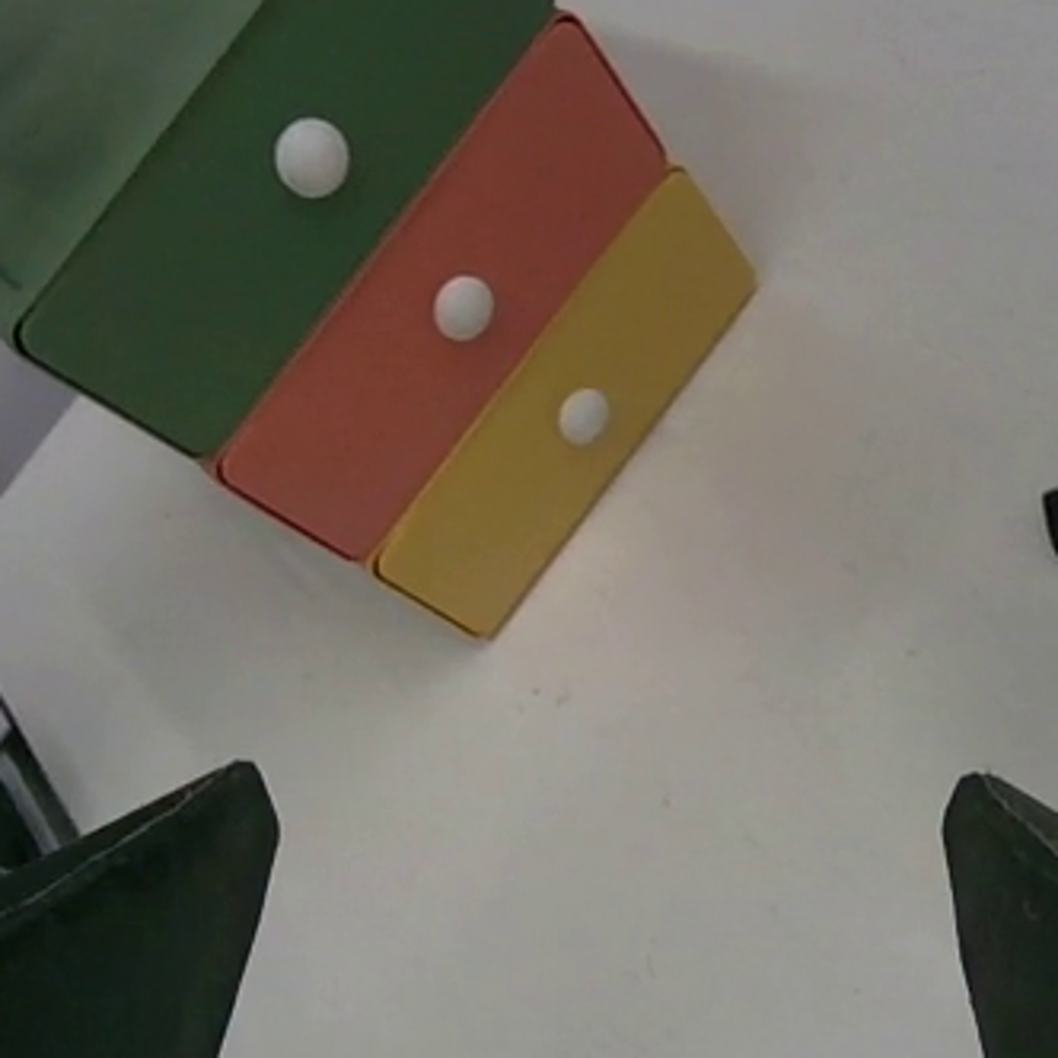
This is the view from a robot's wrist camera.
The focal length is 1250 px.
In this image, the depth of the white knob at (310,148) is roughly 35.2 cm.
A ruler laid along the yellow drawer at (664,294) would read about 18.2 cm.
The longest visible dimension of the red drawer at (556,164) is 18.4 cm.
